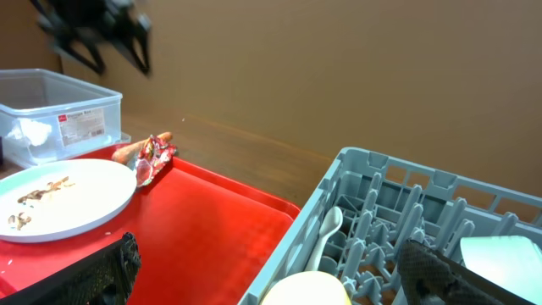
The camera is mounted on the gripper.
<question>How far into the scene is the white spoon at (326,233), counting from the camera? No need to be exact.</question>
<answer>Roughly 340 millimetres.</answer>
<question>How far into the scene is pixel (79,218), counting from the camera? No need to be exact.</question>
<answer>Roughly 350 millimetres.</answer>
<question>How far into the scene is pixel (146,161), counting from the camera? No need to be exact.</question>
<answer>Roughly 473 millimetres.</answer>
